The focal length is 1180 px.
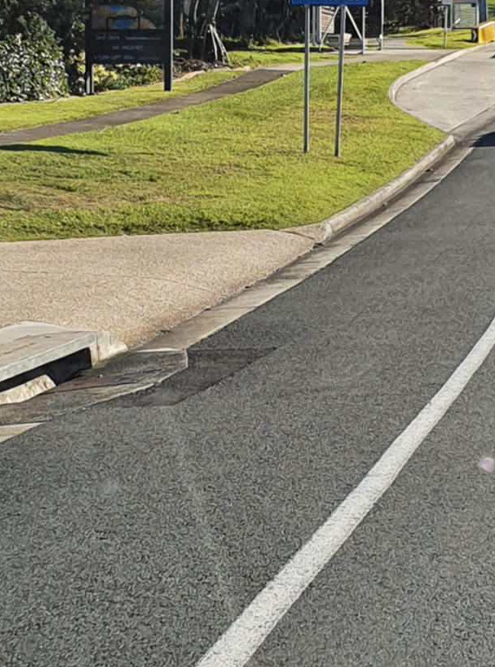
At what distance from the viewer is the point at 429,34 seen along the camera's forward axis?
4653 centimetres

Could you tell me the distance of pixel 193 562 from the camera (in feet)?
15.2

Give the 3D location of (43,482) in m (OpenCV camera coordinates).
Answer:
(-0.96, 0.69, 5.56)

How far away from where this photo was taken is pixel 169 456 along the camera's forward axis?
590 centimetres

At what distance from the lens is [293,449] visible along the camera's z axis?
593cm

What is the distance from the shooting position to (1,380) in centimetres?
705

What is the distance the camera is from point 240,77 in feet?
97.4

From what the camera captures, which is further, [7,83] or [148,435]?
[7,83]

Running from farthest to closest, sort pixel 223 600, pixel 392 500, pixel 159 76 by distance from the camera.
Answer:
1. pixel 159 76
2. pixel 392 500
3. pixel 223 600

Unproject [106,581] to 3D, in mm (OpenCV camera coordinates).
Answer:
(-529, 926, 4462)

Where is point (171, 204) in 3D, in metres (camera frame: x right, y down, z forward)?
(-0.89, -1.50, 13.58)

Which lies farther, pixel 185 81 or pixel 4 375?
pixel 185 81

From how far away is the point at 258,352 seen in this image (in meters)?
7.99

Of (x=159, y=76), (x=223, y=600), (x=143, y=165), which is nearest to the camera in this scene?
(x=223, y=600)

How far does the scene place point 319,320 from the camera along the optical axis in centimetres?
887

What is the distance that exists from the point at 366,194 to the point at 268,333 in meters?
6.75

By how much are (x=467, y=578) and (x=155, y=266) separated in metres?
6.42

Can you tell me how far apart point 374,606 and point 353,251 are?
25.8ft

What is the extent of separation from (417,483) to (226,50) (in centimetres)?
3374

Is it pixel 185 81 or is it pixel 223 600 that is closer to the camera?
pixel 223 600

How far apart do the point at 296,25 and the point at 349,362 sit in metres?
39.0

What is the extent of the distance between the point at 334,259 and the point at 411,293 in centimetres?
186

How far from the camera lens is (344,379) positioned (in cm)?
722
